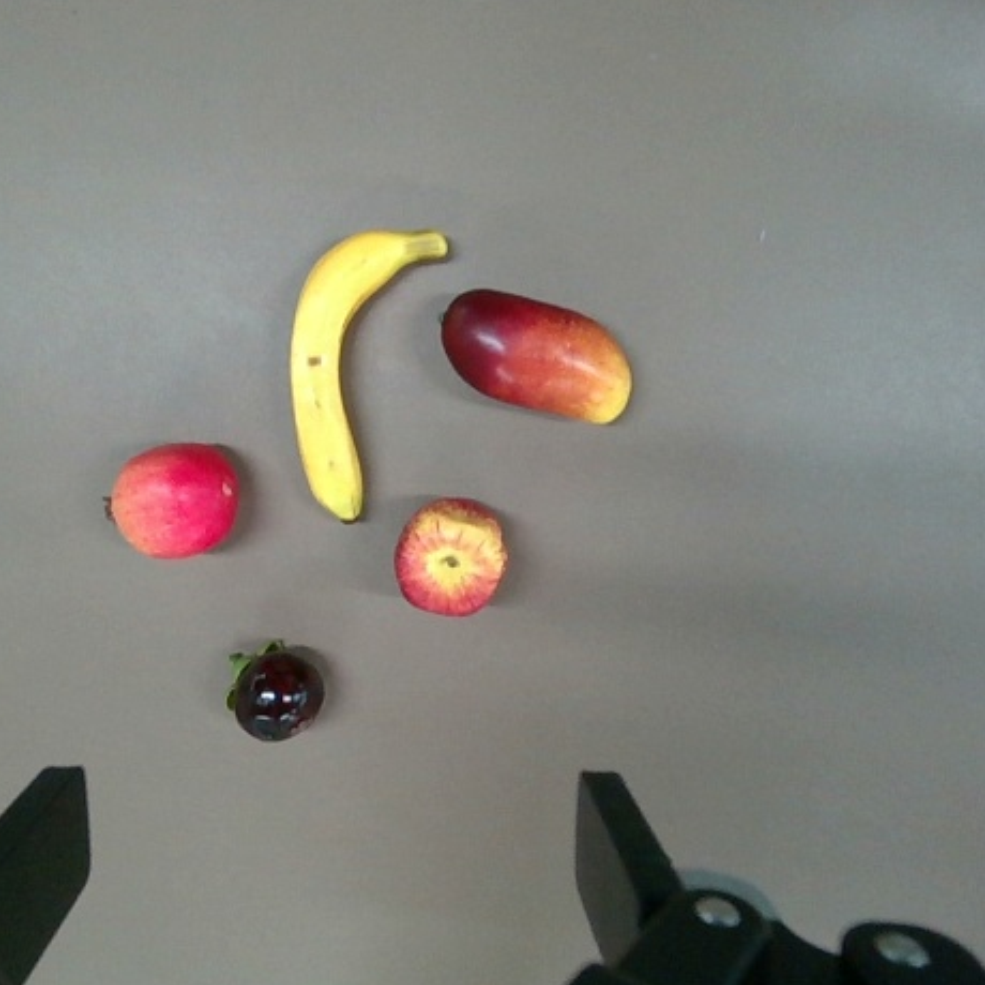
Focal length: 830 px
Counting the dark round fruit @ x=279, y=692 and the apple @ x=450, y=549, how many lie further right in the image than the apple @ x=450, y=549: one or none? none
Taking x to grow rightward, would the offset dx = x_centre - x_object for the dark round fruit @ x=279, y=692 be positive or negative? positive
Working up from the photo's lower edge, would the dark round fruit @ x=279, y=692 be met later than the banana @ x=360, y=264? no
